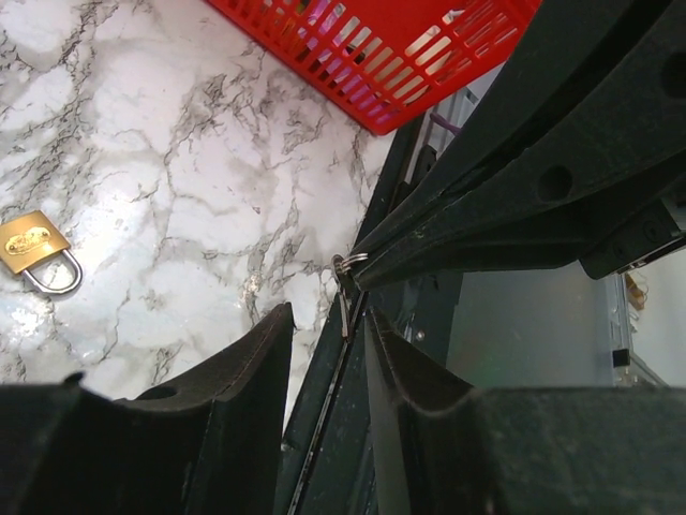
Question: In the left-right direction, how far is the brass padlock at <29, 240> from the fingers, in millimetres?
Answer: left by 200mm

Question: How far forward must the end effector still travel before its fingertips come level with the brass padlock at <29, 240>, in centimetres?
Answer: 10.3cm

